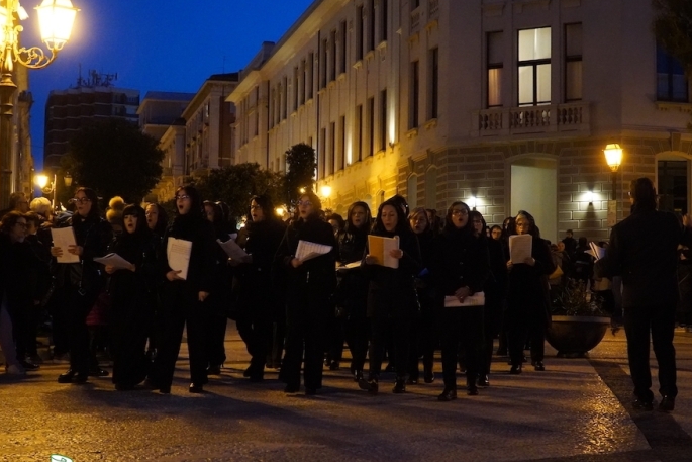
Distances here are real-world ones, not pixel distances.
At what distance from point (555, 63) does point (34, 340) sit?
72.6 feet

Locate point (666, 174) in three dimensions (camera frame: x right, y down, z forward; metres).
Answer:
(8.82, -1.56, 33.39)

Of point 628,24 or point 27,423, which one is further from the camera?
point 628,24

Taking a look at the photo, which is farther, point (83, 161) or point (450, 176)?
point (83, 161)

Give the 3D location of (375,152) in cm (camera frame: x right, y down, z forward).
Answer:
(105, -281, 4309)

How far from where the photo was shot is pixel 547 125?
33521mm

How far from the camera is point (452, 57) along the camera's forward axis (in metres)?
34.8

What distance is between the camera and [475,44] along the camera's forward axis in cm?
3468

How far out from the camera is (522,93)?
34.3 meters

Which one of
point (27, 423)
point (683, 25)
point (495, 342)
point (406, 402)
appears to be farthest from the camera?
point (683, 25)

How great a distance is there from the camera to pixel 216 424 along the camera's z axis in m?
8.97

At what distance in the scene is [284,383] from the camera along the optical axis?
1228 centimetres

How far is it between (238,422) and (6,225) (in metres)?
4.93

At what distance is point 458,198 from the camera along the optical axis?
114 feet

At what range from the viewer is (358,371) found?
12214 millimetres

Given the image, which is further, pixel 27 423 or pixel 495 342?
pixel 495 342

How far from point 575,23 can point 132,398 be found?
83.4 feet

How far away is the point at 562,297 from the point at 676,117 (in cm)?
1857

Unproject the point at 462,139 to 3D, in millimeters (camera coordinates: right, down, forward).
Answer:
(3331, -2637, 34666)

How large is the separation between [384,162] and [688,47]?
54.5ft

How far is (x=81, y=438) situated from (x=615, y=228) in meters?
4.95

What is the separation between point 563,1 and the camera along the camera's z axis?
110 ft

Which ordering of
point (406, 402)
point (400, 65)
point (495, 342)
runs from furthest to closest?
point (400, 65)
point (495, 342)
point (406, 402)
